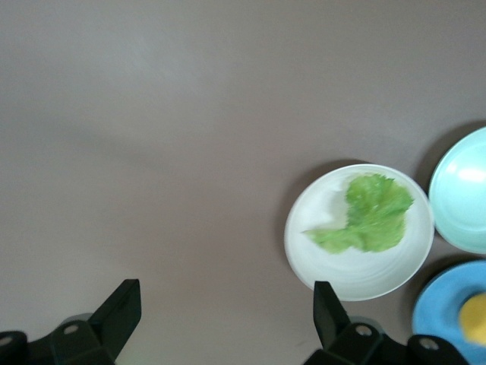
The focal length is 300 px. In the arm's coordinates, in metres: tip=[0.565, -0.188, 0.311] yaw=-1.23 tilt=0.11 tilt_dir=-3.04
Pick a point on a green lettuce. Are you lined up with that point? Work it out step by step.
Green lettuce: at (378, 203)
Where the gripper would land: (244, 186)
Gap right in the picture ≈ 0.204 m
Gap up in the picture ≈ -0.023 m
Picture right, in the arm's axes = (cos(yaw), sin(yaw)) = (cos(-1.23), sin(-1.23)) = (0.334, -0.942)
Picture up, in the arm's axes = (-sin(yaw), cos(yaw)) = (0.942, 0.334)
Move = gap right × picture right + gap up × picture up = 0.204 × (0.334, -0.942) + (-0.023) × (0.942, 0.334) = (0.046, -0.200) m
Goal = tip + move = (0.565, -0.188) + (0.046, -0.200) = (0.611, -0.388) m
Distance to move = √(0.046² + (-0.200)²) = 0.205 m
Lined up (within 0.02 m)? 0.205 ≥ 0.02, so no
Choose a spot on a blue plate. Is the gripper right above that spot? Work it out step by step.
Blue plate: at (458, 184)
Where the gripper would land: (244, 186)
Gap right in the picture ≈ 0.331 m
Gap up in the picture ≈ 0.003 m
Picture right, in the arm's axes = (cos(yaw), sin(yaw)) = (cos(-1.23), sin(-1.23)) = (0.334, -0.942)
Picture up, in the arm's axes = (-sin(yaw), cos(yaw)) = (0.942, 0.334)
Move = gap right × picture right + gap up × picture up = 0.331 × (0.334, -0.942) + 0.003 × (0.942, 0.334) = (0.113, -0.311) m
Goal = tip + move = (0.565, -0.188) + (0.113, -0.311) = (0.678, -0.499) m
Distance to move = √(0.113² + (-0.311)²) = 0.331 m
Lined up (within 0.02 m)? 0.331 ≥ 0.02, so no
